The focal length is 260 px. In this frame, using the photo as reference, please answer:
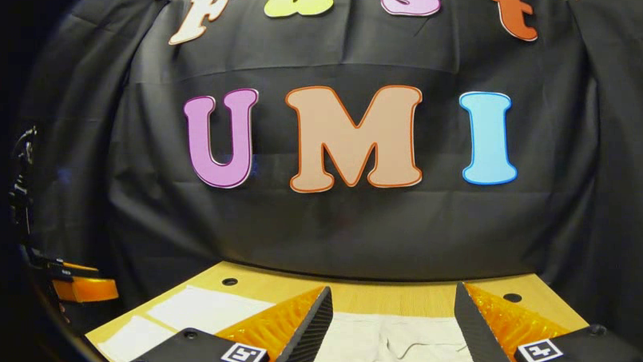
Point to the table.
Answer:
(391, 297)

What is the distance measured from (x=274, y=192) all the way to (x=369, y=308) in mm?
448

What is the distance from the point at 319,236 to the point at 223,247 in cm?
38.1

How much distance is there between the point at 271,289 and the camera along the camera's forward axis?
2.290ft

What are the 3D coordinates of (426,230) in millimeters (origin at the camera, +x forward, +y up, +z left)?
(666, -161, -290)

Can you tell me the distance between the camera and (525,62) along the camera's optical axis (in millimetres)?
561

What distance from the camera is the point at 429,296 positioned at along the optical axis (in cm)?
61.1

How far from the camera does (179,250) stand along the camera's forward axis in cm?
88.6

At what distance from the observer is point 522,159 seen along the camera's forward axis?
1.925 feet

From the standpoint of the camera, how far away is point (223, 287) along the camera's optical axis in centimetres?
69.6

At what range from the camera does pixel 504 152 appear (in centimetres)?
59.6

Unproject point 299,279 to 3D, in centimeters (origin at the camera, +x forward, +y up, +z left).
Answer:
(76.9, -34.9, 8.7)

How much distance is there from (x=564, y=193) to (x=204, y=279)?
4.028ft

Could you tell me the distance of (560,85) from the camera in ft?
1.739

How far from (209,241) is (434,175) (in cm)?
80.8
